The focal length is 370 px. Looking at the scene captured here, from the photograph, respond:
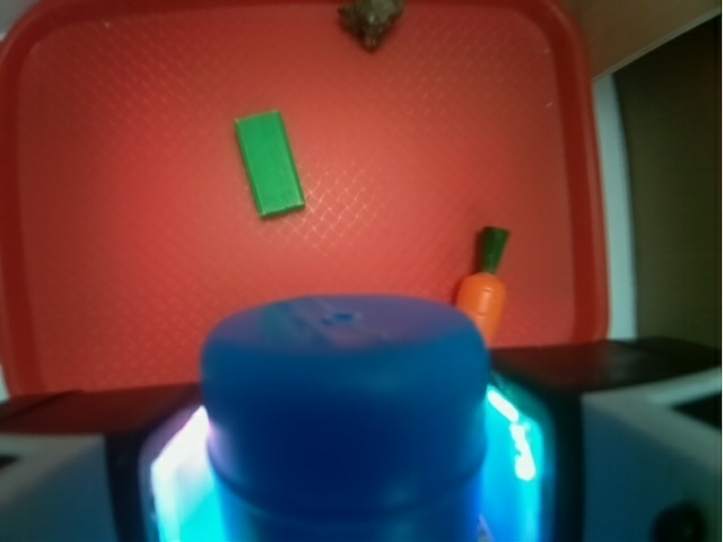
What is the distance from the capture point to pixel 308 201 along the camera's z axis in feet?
0.808

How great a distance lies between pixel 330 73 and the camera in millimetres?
245

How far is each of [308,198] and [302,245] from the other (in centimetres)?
3.2

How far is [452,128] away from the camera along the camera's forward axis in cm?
25.6

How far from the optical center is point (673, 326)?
25.5 cm

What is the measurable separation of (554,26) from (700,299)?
21.9 centimetres

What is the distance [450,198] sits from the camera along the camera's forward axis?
25.7 centimetres

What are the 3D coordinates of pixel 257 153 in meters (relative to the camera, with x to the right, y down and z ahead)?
(-0.053, -0.076, 0.229)

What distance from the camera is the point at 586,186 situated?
25.8 centimetres

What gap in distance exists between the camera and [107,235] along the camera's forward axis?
0.232 meters

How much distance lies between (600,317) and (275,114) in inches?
10.45

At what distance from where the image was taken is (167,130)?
234mm

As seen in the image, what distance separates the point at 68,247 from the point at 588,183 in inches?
14.03

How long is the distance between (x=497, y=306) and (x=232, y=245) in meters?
0.181

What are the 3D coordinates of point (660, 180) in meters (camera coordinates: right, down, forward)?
(0.229, -0.070, 0.250)

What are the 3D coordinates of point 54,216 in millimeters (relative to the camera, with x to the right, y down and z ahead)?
(-186, -39, 228)

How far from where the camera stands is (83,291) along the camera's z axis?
0.231 meters

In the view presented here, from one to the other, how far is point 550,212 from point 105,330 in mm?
317
